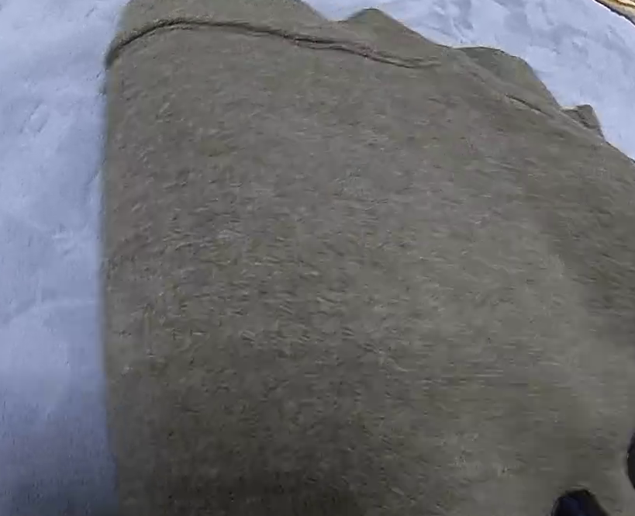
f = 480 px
Q1. I want the one farther from the camera, the surface at (242, 381) or the surface at (408, 76).
A1. the surface at (408, 76)

Q2. If you measured from the camera, would the surface at (39, 109) or the surface at (402, 68) be closer?
A2. the surface at (39, 109)

Q3. Work out how far the surface at (163, 420) is from the camera's viewpoint. Use inches. A rough figure will do.
A3. approximately 3 inches

Q4. What is the depth value of the surface at (1, 173), in inches? A rough figure will do.
A4. approximately 4 inches

Q5. Please report the distance between the lens and the surface at (25, 304). Use inches. A rough figure will do.
A5. approximately 4 inches

Q6. The surface at (163, 420) to the surface at (25, 304), how far, in inches? A rough figure will do.
A6. approximately 2 inches

Q7. Q: distance between the surface at (242, 381) and the surface at (402, 68), in inches? A rough figure will do.
A7. approximately 4 inches

